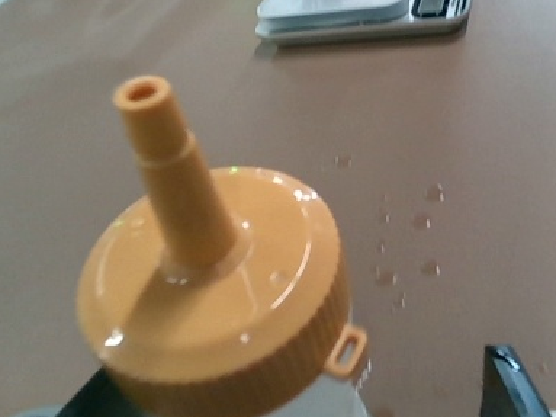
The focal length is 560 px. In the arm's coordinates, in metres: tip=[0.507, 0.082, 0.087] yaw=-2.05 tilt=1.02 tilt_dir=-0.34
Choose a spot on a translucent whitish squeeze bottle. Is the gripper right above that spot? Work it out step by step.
Translucent whitish squeeze bottle: pixel (214, 307)
Going straight down, the gripper lands at: (323, 355)
Offset right in the image ≈ 0.002 m
Offset up in the image ≈ -0.032 m, ignoring height (the point only appears above the landing spot because of the viewpoint)
Image right, in the arm's axes = (cos(yaw), sin(yaw)) = (cos(-2.05), sin(-2.05)) = (-0.461, -0.887)
Image up, in the arm's axes = (-sin(yaw), cos(yaw)) = (0.887, -0.461)
Move = offset right · image right + offset up · image up = 0.002 · (-0.461, -0.887) + (-0.032) · (0.887, -0.461) = (-0.029, 0.013) m
Target = tip + move = (0.507, 0.082) + (-0.029, 0.013) = (0.478, 0.095) m
Distance to move = √((-0.029)² + 0.013²) = 0.032 m
Lined up (within 0.02 m)? 0.032 ≥ 0.02, so no
